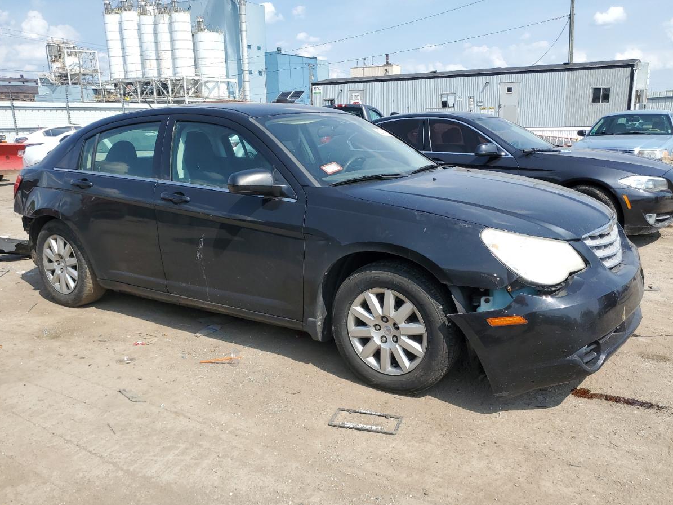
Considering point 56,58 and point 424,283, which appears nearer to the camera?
point 424,283

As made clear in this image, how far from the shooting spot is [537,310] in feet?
9.57

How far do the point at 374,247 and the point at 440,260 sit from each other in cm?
41

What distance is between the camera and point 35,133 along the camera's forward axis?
1783 cm

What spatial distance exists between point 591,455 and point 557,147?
559 centimetres

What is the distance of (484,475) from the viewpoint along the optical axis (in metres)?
2.70

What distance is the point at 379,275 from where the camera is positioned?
3317 millimetres

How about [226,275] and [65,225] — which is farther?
[65,225]

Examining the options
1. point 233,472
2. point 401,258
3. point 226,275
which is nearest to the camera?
point 233,472

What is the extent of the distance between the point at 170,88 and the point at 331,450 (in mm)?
55279

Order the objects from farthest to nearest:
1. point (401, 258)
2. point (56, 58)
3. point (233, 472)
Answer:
point (56, 58) → point (401, 258) → point (233, 472)

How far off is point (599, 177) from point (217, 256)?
191 inches

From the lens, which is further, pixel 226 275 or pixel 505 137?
pixel 505 137

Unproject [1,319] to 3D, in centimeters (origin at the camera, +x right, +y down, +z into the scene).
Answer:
(-293, 58, 506)

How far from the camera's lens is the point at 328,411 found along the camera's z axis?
10.9ft

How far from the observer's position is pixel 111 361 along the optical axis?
13.5 ft

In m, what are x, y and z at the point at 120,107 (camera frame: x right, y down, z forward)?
(-14.85, -9.99, 39.66)

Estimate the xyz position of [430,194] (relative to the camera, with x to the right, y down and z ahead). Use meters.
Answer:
(0.57, -0.36, 3.48)

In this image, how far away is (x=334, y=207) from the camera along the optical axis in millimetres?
3498

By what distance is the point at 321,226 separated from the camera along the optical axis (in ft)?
11.5

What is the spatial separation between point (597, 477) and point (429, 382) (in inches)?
38.6

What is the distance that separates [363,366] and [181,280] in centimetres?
160

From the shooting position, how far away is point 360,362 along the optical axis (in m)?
3.51
